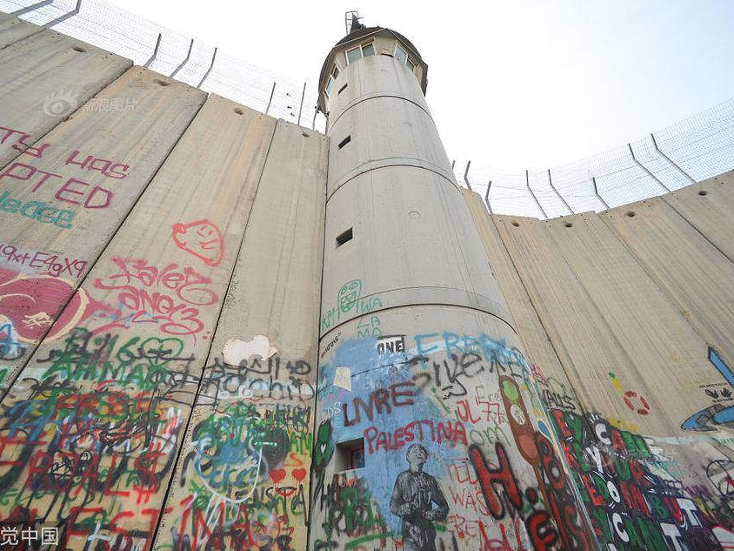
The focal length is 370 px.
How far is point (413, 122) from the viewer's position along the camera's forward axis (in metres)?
11.5

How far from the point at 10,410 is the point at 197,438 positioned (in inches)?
101

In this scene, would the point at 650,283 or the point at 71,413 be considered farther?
the point at 650,283

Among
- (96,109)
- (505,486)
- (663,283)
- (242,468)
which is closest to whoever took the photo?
(505,486)

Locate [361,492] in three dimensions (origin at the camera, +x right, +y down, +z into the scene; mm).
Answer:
(-85, 3003, 5101)

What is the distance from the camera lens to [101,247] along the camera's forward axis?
7.29 meters

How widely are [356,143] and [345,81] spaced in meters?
5.30

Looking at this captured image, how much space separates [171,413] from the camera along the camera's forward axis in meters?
6.03

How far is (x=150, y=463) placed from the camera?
18.0 feet

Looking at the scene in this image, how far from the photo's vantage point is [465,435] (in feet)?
17.1

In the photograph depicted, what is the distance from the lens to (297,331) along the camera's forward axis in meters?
7.84

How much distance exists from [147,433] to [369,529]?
12.1 ft

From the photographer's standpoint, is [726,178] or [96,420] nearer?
[96,420]

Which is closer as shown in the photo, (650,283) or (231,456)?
(231,456)

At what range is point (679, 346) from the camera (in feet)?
35.0

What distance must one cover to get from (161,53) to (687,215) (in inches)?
816

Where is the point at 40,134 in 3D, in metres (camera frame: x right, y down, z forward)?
(-7.56, -3.26, 8.39)

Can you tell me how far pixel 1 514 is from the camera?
179 inches

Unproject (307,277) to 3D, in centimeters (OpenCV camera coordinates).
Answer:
(-146, 4, 894)

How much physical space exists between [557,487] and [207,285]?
7126 millimetres

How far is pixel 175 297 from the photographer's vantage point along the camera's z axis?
7.28 meters

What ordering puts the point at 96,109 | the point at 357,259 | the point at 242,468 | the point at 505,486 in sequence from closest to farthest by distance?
the point at 505,486 → the point at 242,468 → the point at 357,259 → the point at 96,109

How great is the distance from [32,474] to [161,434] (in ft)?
5.04
